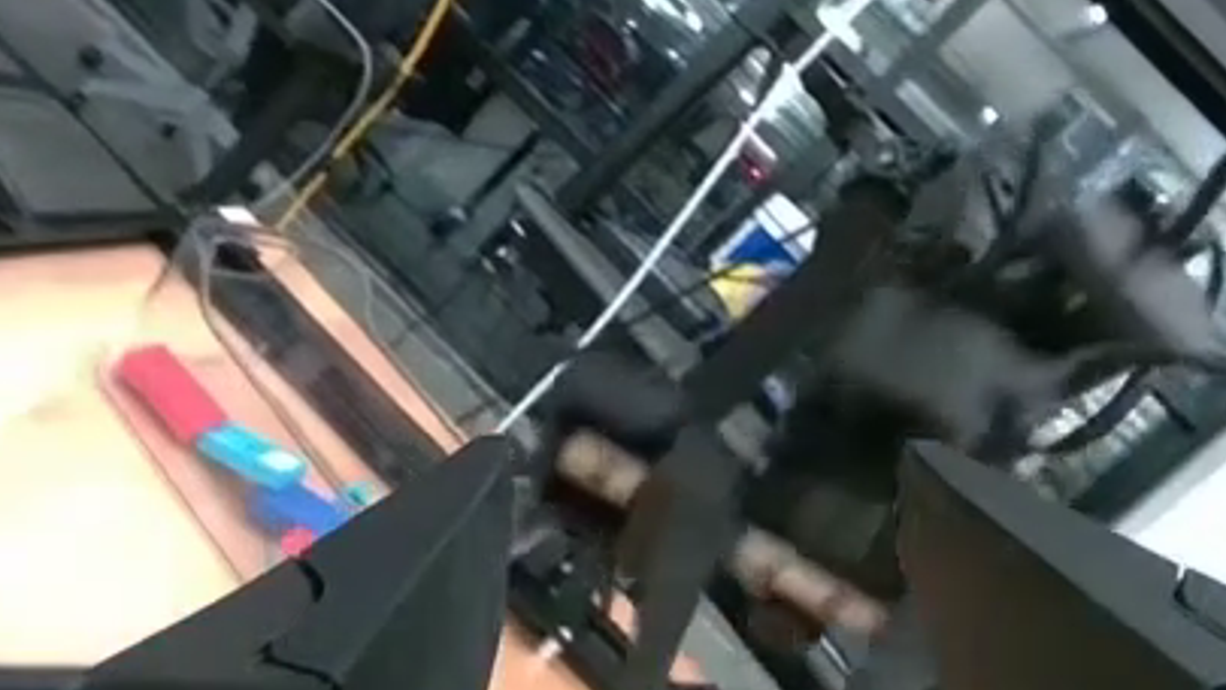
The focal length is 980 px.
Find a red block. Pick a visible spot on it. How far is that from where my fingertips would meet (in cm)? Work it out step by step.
Where the fingertips would meet: at (702, 481), depth ≈ 11.0 cm
Red block: at (155, 373), depth ≈ 56.9 cm
Forward = object depth − fingertip depth = 56.9 − 11.0 = 45.9 cm
Right of the fingertips ≈ -27.6 cm
Down from the fingertips ≈ 1.8 cm
Distance = √(forward² + right² + down²) = √(45.9² + (-27.6)² + 1.8²) = 53.6 cm
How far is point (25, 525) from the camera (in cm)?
44.2
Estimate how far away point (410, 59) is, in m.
2.367
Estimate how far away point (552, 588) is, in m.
0.716
